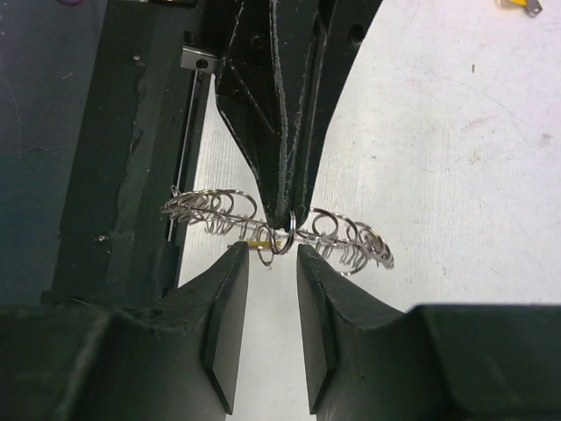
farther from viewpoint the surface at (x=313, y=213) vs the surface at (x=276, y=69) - the surface at (x=313, y=213)
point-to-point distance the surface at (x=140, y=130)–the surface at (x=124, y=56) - 10.9 cm
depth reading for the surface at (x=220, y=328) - 7.7 cm
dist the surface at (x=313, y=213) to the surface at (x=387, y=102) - 17.7 cm
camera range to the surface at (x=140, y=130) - 44.4 cm
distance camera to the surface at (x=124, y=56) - 46.1 cm
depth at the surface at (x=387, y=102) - 44.8 cm
